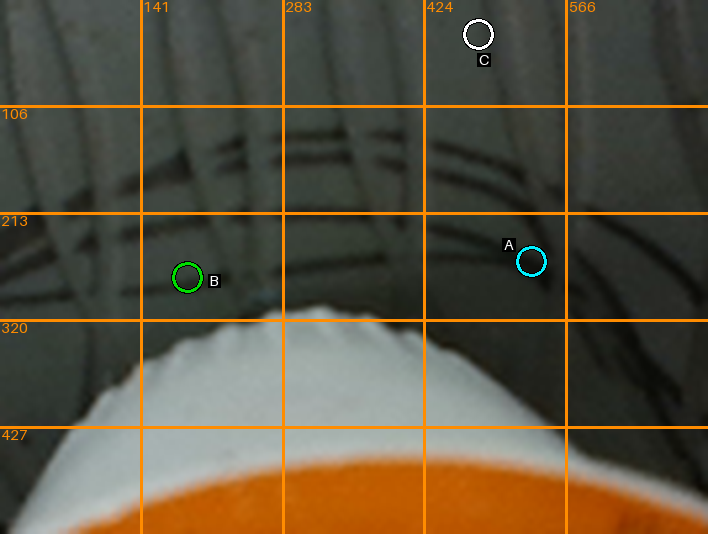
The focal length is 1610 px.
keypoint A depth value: 4.0 inches
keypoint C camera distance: 3.9 inches
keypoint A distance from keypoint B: 0.9 inches
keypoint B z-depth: 4.0 inches
